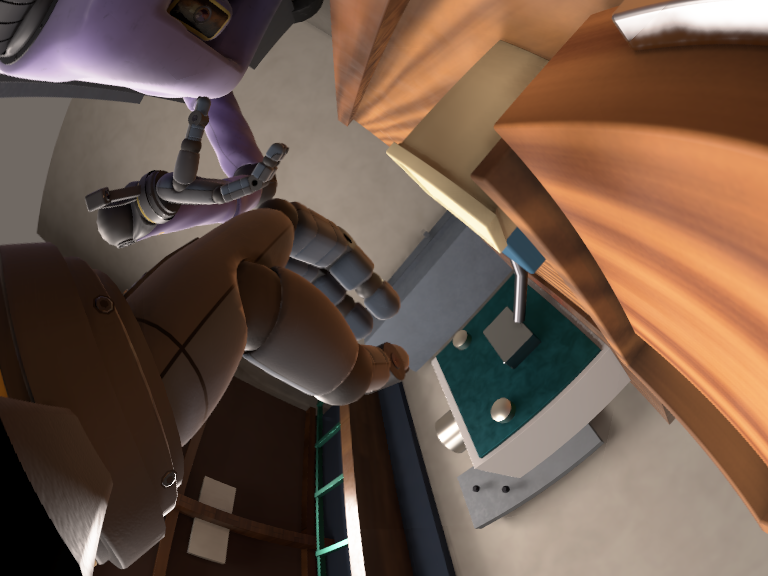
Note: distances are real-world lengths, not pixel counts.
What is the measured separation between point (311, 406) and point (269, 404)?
0.79 meters

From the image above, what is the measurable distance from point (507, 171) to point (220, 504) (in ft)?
11.58

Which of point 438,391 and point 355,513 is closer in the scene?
point 355,513

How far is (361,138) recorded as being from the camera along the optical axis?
304.7cm

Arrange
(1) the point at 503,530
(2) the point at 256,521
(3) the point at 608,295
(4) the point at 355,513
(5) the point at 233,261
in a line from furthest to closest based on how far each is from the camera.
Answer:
(2) the point at 256,521
(4) the point at 355,513
(1) the point at 503,530
(3) the point at 608,295
(5) the point at 233,261

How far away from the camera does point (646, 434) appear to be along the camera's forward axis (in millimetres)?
1167

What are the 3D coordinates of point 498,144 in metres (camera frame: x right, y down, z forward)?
(0.051, -0.063, 0.119)

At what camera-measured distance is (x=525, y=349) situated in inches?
46.37

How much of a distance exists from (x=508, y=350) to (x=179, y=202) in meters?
1.25

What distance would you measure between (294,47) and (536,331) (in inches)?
135.39

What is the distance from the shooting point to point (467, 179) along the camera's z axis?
15.9cm

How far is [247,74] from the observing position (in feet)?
8.28

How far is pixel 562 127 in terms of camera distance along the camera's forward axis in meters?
0.06

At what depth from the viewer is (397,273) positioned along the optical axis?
129.18 inches

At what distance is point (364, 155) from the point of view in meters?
3.13

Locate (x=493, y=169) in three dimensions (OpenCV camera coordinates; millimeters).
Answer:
(44, -48, 113)

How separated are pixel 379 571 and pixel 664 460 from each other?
6.625 feet

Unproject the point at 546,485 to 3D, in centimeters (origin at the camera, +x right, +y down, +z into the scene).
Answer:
(97.4, 118.3, 139.2)

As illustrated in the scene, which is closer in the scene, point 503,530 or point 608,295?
point 608,295

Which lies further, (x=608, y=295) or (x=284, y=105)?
(x=284, y=105)

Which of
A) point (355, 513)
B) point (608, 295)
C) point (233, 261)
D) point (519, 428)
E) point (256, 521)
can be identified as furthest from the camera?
point (256, 521)

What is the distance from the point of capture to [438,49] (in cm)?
22.2

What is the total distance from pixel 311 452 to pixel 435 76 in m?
4.30
